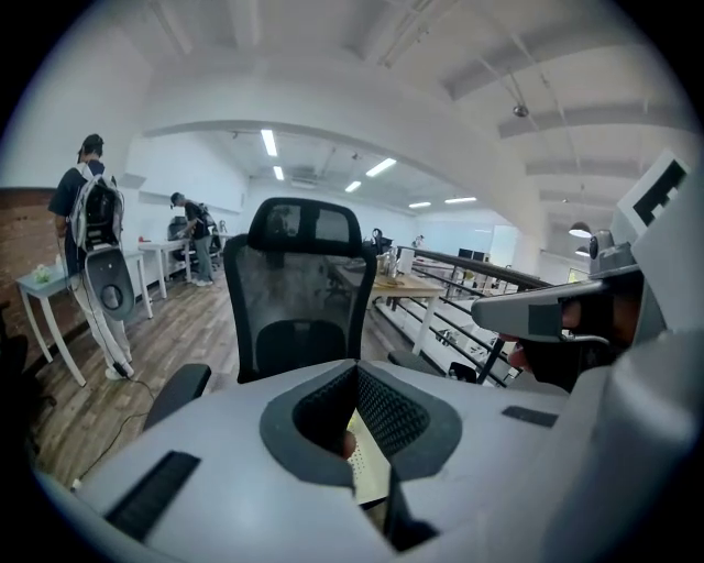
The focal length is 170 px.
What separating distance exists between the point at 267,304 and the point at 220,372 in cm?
100.4

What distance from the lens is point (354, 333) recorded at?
0.602m

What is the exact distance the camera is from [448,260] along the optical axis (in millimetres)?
1403

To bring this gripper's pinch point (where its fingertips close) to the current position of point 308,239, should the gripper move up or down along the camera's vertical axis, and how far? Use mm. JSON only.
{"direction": "up", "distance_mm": 183}

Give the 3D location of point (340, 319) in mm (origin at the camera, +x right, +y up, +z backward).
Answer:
(-49, -147, -589)

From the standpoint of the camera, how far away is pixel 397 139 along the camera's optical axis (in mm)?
1587

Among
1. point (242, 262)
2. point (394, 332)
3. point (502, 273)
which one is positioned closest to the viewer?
point (242, 262)

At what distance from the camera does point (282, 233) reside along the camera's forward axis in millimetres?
481

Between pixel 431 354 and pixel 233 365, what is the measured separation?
1.698 meters

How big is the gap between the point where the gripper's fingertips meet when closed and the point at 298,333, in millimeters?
483

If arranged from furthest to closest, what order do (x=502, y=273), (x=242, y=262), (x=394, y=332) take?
(x=394, y=332)
(x=502, y=273)
(x=242, y=262)

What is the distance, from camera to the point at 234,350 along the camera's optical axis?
1.171 meters

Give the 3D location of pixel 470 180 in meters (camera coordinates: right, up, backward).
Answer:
(1.859, 1.574, -2.116)

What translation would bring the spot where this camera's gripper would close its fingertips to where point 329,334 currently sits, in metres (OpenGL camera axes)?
(-0.096, -0.147, -0.462)

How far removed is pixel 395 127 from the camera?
153.1 cm

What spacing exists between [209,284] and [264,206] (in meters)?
2.845

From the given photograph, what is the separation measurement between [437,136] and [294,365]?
9.475ft

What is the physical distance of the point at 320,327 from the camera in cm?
56.1

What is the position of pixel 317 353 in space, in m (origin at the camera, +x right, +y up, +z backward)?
(-0.132, -0.269, -0.560)

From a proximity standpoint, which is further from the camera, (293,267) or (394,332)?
(394,332)

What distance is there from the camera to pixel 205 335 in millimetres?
1200

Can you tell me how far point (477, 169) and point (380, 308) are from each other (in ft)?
9.348

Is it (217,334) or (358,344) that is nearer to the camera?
(358,344)

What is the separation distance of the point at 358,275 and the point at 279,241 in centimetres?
29.3

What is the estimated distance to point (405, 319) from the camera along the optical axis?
2018mm

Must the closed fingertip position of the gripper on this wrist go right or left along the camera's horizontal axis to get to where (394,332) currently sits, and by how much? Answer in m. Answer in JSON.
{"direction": "right", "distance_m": 0.471}

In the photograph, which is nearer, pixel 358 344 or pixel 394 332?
pixel 358 344
